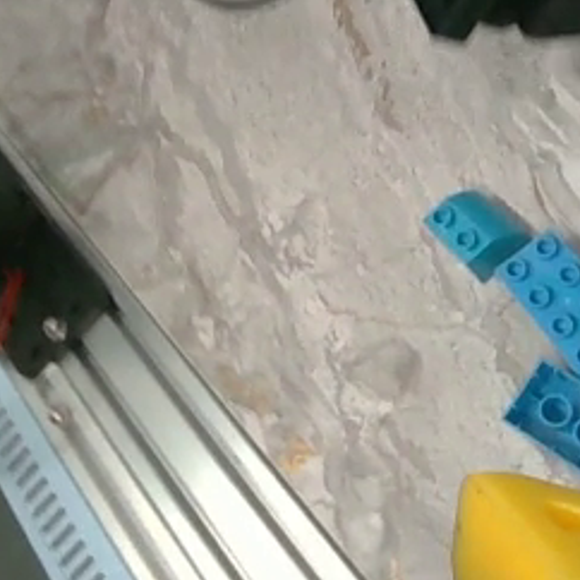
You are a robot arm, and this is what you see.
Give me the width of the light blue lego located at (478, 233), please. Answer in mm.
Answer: 39 mm
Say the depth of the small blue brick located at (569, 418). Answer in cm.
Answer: 37.5 cm
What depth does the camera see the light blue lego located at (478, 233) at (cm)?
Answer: 41.9 cm
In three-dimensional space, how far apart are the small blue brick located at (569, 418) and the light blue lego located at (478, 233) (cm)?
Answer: 8.7 cm
